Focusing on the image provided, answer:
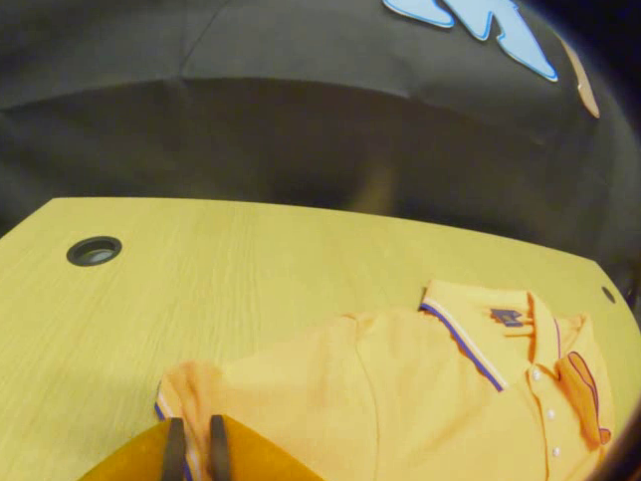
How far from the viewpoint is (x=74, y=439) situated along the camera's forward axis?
0.092m

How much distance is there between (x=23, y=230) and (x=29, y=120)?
241 millimetres

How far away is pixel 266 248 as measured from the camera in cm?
31.4

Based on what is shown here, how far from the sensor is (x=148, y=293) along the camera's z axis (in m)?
0.215

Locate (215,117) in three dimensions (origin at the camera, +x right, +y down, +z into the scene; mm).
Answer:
(-123, -189, 380)

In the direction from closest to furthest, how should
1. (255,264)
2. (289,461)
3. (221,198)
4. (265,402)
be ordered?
(289,461) < (265,402) < (255,264) < (221,198)

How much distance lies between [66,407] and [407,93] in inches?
20.45

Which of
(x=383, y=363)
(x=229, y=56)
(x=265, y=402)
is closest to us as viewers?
(x=265, y=402)

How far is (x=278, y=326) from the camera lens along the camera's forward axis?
0.703ft

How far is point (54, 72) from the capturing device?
0.295m

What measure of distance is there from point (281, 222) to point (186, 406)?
281 mm

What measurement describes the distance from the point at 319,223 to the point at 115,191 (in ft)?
0.997

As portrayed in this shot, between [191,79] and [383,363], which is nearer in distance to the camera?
[383,363]

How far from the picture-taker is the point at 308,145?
0.414m

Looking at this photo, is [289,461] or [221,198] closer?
[289,461]

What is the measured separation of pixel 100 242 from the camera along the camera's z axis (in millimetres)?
266

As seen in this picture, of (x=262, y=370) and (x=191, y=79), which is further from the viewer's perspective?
(x=191, y=79)

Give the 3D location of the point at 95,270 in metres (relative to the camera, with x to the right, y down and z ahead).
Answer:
(-0.194, 0.026, 0.225)

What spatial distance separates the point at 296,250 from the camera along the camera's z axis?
321 mm

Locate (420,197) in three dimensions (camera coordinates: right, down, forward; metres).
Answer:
(0.156, -0.074, 0.468)

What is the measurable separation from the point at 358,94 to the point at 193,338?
0.388m

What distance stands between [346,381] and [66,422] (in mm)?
167

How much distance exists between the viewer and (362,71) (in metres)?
0.380
